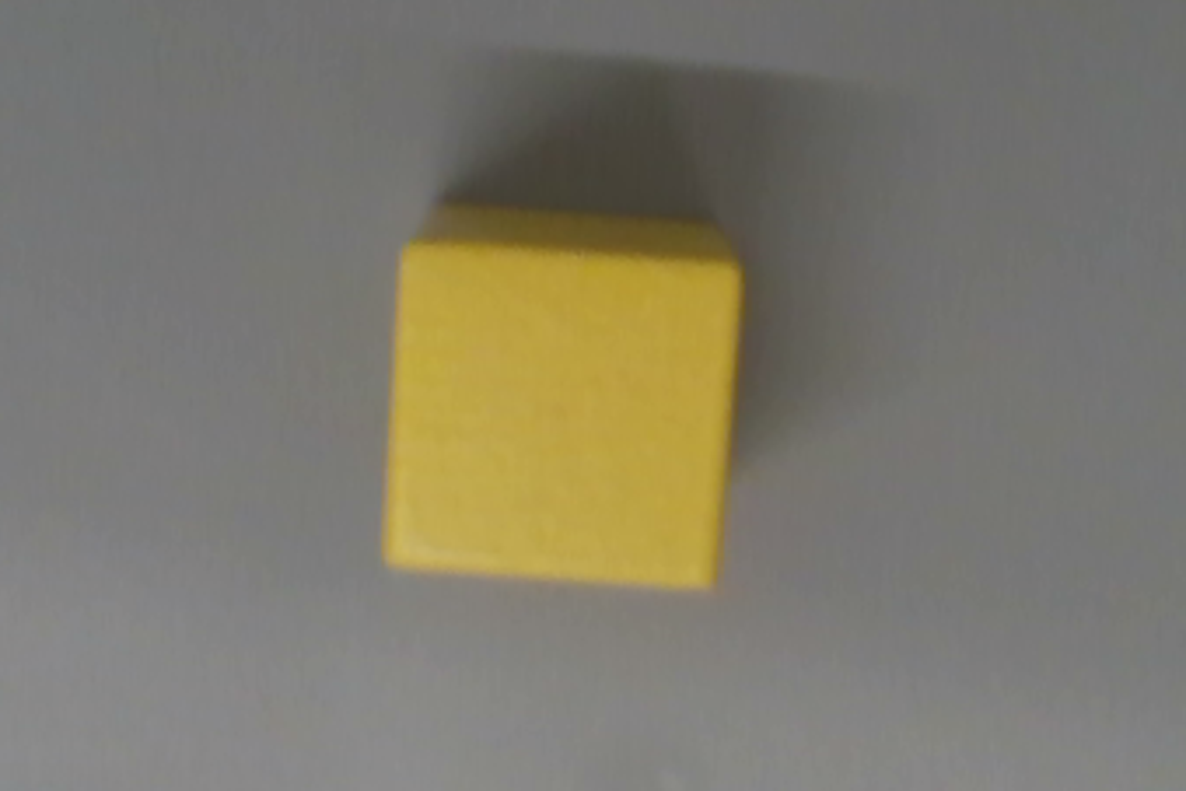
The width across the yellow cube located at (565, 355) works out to 4 centimetres.
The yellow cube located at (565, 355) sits 27 centimetres from the camera.
